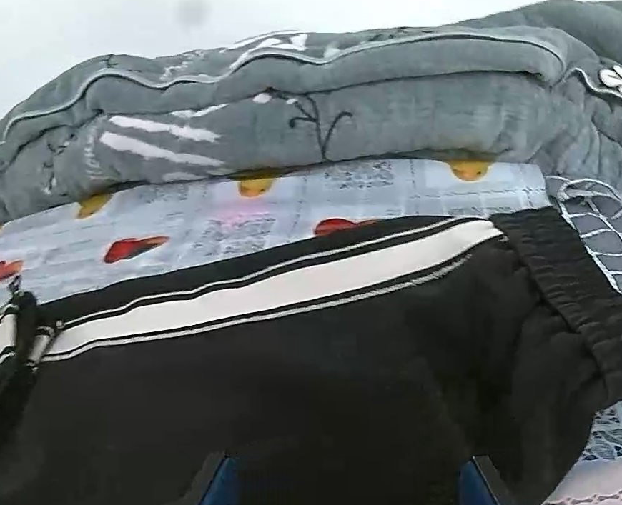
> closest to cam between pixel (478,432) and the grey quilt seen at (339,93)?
Closer: pixel (478,432)
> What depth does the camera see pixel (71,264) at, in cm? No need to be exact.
I'd estimate 48 centimetres.
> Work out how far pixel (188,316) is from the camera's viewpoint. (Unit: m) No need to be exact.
It's roughly 0.32 metres from the lens.
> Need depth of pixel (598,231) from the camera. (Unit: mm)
Roughly 368 millimetres from the viewpoint.
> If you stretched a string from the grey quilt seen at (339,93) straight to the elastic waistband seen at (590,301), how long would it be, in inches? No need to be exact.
They're about 15 inches apart.
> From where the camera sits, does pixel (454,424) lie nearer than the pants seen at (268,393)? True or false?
True
